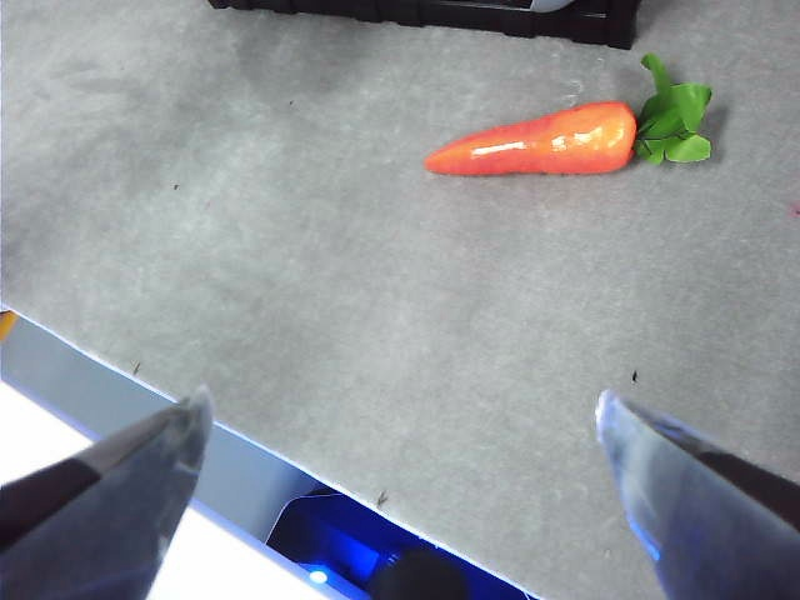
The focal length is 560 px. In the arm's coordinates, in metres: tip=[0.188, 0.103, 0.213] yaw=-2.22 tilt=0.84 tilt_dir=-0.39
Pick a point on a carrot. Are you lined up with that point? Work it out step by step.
Carrot: at (538, 140)
Where the gripper would land if lowered straight down: (507, 497)
Error right in the picture ≈ 0.037 m
Error up in the picture ≈ 0.210 m
Picture right, in the arm's axes = (cos(yaw), sin(yaw)) = (cos(-2.22), sin(-2.22)) = (-0.605, -0.797)
Picture up, in the arm's axes = (-sin(yaw), cos(yaw)) = (0.797, -0.605)
Move = error right × picture right + error up × picture up = 0.037 × (-0.605, -0.797) + 0.210 × (0.797, -0.605) = (0.145, -0.157) m
Goal = tip + move = (0.188, 0.103) + (0.145, -0.157) = (0.333, -0.054) m
Length of the move = √(0.145² + (-0.157)²) = 0.214 m
Lined up (within 0.02 m)? 0.214 ≥ 0.02, so no
